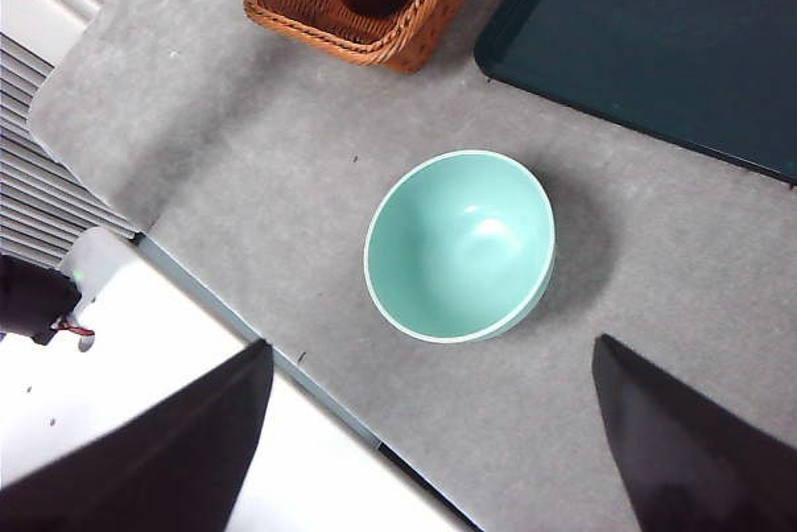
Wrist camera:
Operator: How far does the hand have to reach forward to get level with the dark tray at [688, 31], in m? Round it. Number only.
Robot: 0.31
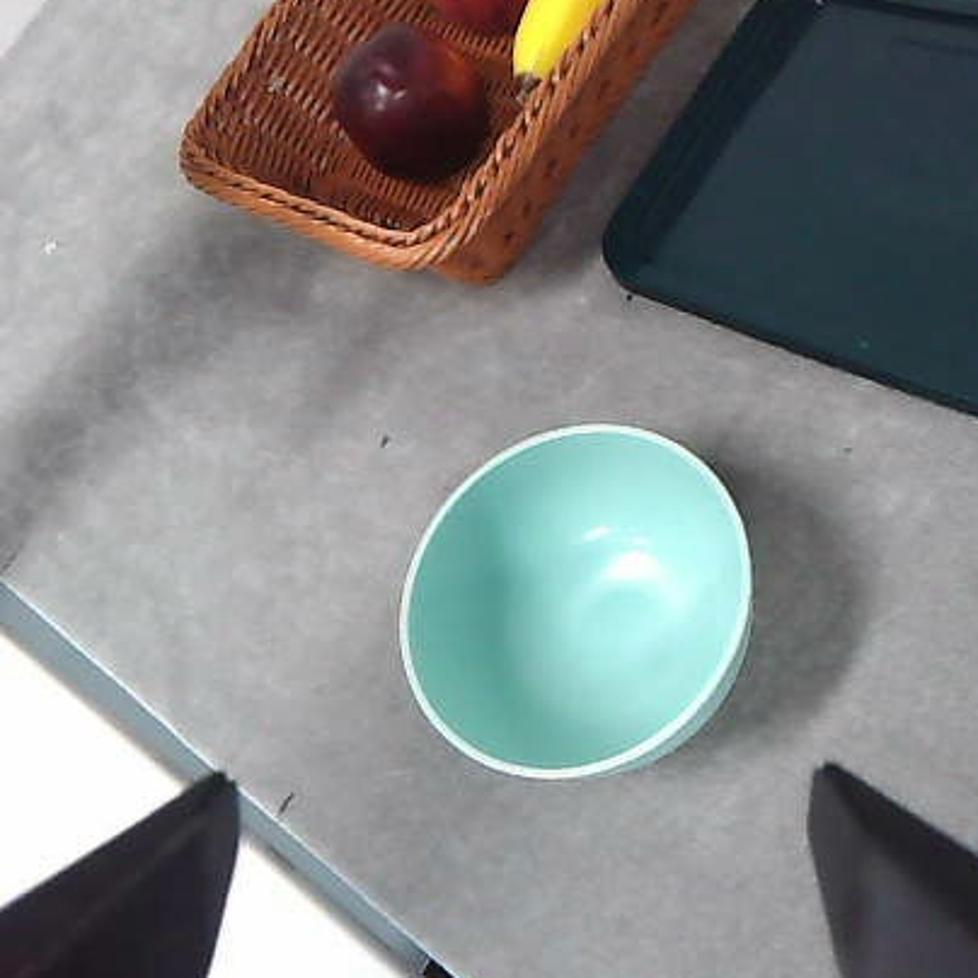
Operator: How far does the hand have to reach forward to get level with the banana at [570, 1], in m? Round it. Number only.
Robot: 0.40
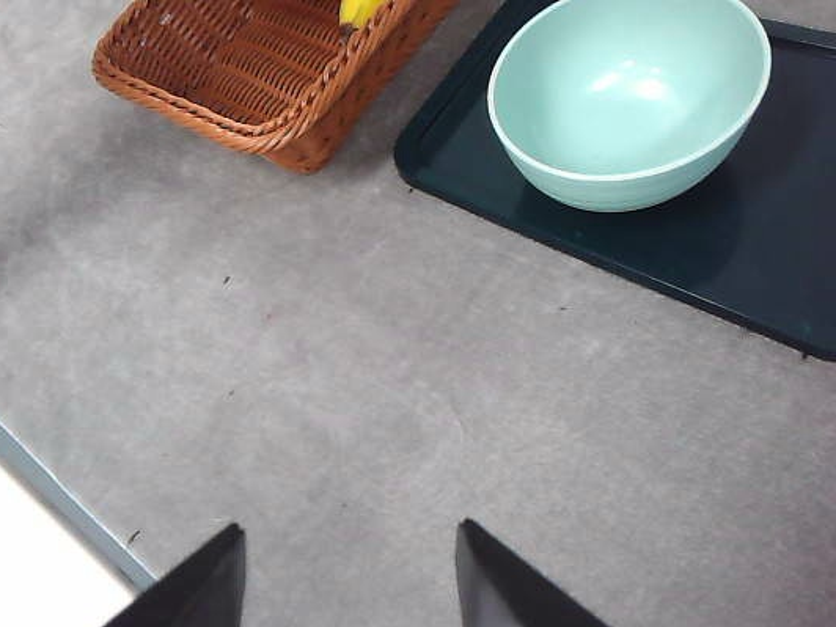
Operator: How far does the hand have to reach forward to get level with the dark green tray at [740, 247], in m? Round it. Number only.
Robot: 0.22
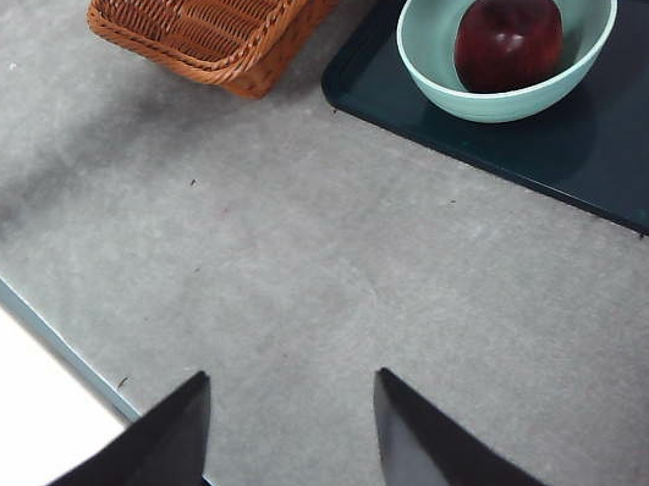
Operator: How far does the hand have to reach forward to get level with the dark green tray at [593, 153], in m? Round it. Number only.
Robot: 0.22
